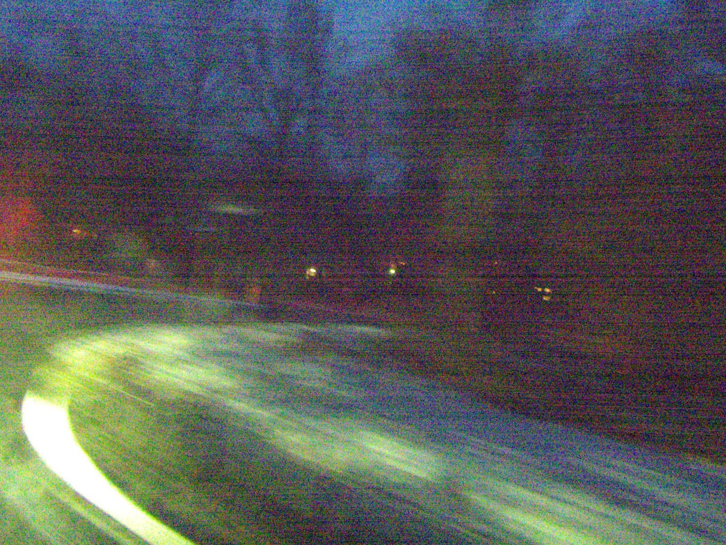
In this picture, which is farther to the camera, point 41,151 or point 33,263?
point 41,151

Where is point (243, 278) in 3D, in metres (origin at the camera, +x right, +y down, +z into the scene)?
(-2.40, 0.12, 9.15)

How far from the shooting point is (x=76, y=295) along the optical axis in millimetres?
14941

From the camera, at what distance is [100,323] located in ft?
31.3

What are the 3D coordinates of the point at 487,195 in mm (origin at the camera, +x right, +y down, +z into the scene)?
(1789, -1063, 6389)

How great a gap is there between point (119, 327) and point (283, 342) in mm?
4186

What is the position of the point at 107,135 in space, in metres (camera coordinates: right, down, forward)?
(-14.92, -7.72, 27.01)

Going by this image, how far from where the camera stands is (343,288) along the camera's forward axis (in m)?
28.8

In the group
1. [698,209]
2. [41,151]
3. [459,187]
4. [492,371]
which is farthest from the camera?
[41,151]

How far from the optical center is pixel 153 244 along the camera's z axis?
25.9 m

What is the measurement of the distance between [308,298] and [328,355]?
73.0ft

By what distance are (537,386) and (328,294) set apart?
22.9m

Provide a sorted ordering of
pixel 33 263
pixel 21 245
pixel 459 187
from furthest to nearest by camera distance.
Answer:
pixel 21 245 → pixel 33 263 → pixel 459 187

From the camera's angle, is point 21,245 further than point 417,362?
Yes

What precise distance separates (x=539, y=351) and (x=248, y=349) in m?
6.75

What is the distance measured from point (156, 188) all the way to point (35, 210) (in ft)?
25.1

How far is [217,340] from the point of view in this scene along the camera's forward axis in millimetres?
7547

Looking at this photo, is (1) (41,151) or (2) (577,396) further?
(1) (41,151)

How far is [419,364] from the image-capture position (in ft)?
21.6

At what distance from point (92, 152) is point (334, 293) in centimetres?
1626

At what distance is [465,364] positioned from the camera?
6.21 m

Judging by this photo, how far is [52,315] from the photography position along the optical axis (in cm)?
962

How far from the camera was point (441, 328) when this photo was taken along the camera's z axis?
258 inches
